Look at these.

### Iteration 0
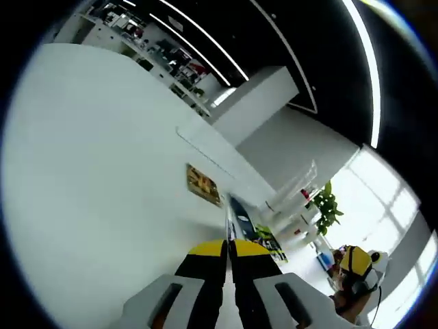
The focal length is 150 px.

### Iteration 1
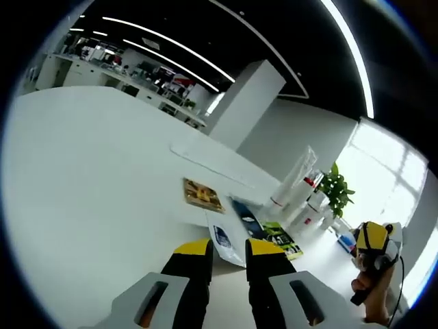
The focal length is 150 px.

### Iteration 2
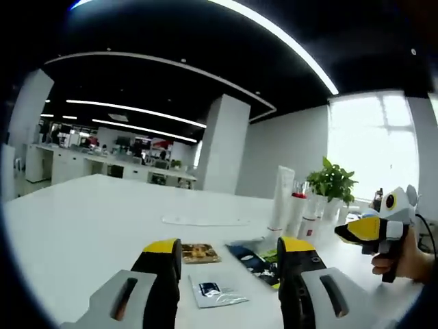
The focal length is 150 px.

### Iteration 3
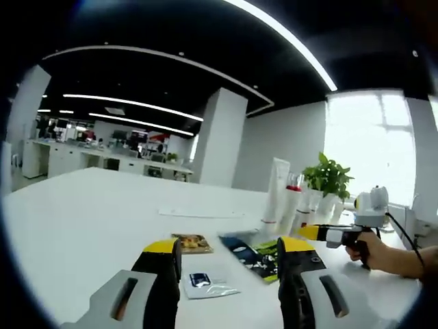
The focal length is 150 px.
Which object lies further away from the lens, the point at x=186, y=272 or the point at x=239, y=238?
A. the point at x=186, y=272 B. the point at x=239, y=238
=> B.
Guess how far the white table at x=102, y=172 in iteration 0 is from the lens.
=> 0.3 ft
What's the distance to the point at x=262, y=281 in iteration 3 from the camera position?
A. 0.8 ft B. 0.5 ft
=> B.
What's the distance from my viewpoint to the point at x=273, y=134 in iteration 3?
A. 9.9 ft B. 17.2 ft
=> A.
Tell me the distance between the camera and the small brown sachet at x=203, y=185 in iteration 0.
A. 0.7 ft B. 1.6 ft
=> A.
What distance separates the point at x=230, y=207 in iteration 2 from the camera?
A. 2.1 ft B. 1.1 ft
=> A.
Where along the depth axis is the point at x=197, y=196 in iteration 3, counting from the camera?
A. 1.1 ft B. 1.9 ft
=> B.
